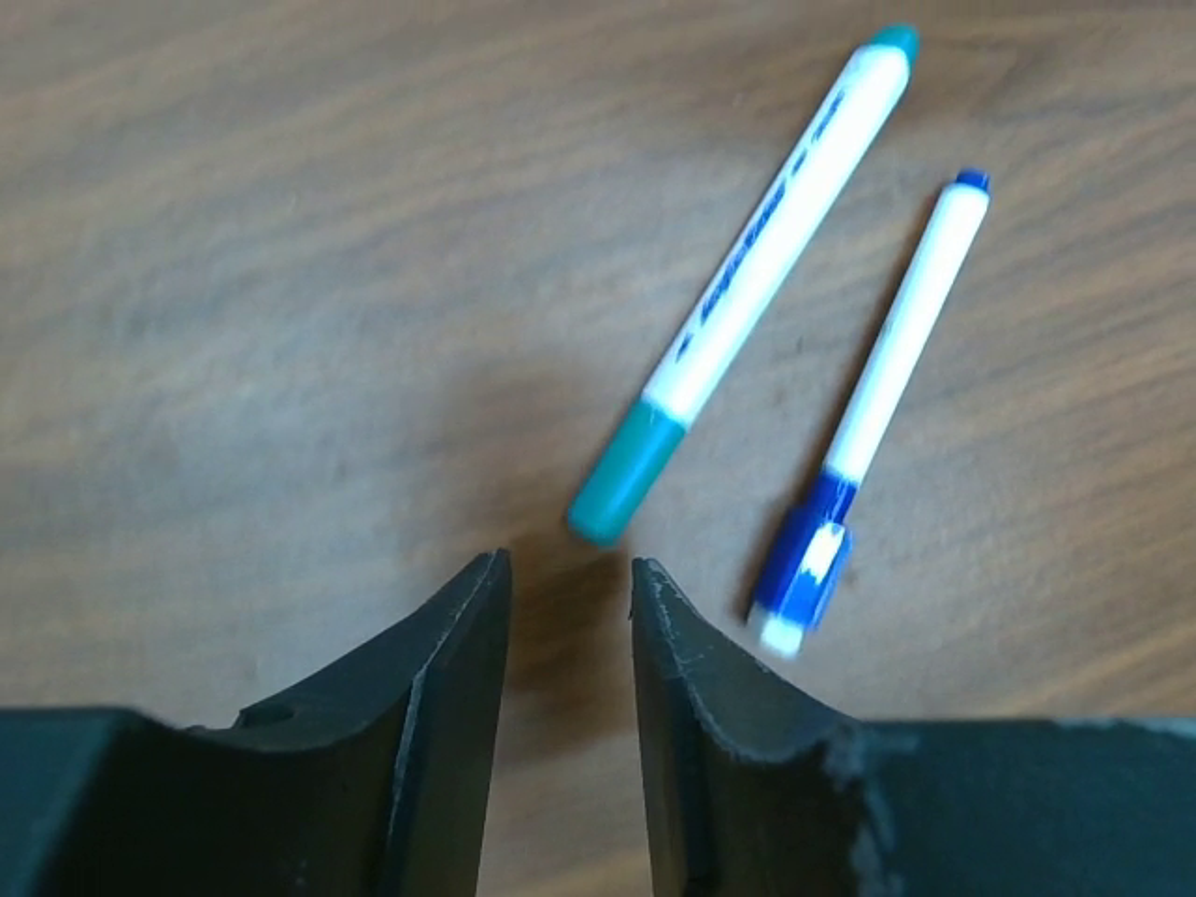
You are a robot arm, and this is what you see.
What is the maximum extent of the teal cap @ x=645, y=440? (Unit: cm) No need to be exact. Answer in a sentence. It comes to about 3 cm.
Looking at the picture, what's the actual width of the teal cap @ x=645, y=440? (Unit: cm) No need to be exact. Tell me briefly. 1 cm or so.
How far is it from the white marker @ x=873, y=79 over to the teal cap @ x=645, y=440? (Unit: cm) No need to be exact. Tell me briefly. Estimated: 9 cm.
